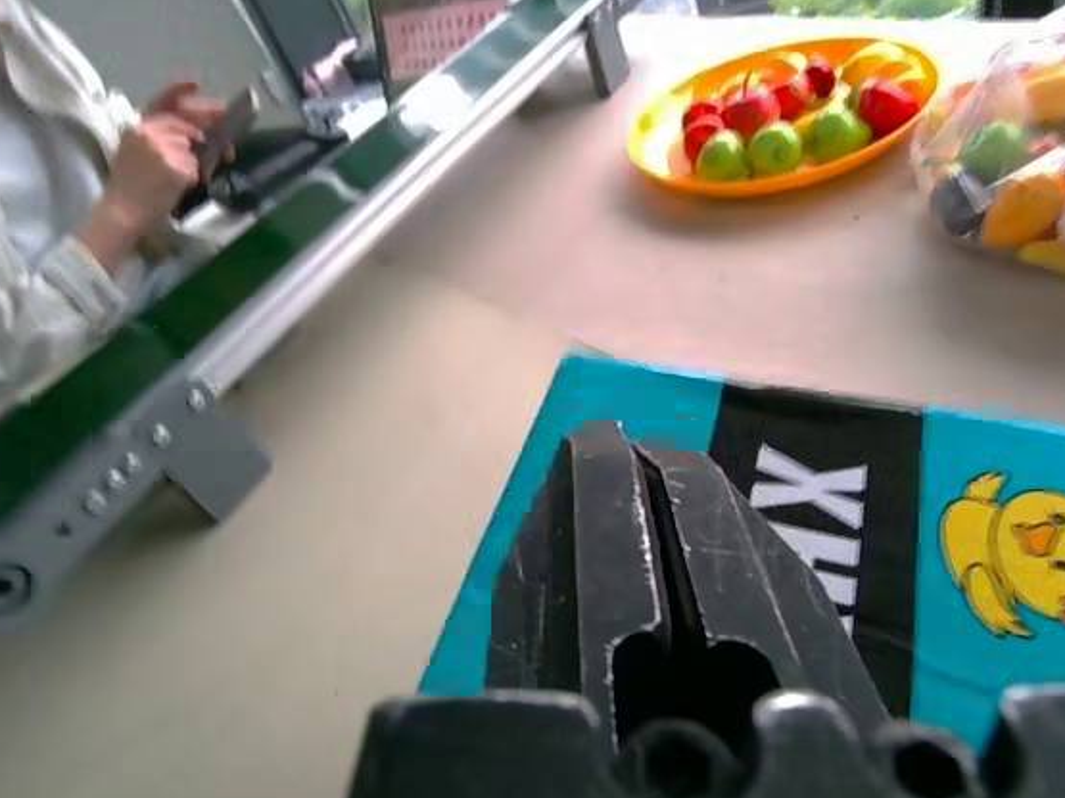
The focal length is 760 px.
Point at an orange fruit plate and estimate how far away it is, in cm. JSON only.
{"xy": [653, 146], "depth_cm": 50.5}
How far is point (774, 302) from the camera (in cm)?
37.2
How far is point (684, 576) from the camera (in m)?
0.069
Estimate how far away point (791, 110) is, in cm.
46.4
